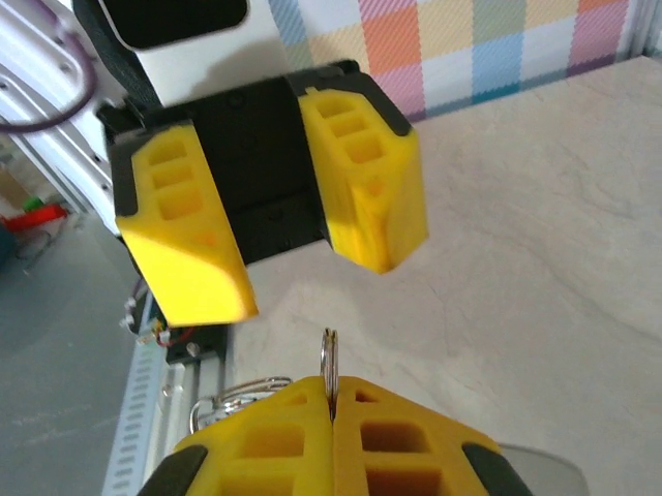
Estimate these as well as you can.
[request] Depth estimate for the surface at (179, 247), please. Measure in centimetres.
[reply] That's 9.1 centimetres.
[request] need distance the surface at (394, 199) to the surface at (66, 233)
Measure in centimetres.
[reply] That's roughly 77.2 centimetres.
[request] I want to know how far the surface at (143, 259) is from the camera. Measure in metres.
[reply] It's 0.096 metres away.
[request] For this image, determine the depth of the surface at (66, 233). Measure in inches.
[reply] Around 27.9 inches.
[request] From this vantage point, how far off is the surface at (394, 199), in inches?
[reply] It's about 3.8 inches away.
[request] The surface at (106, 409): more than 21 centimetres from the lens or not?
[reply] yes
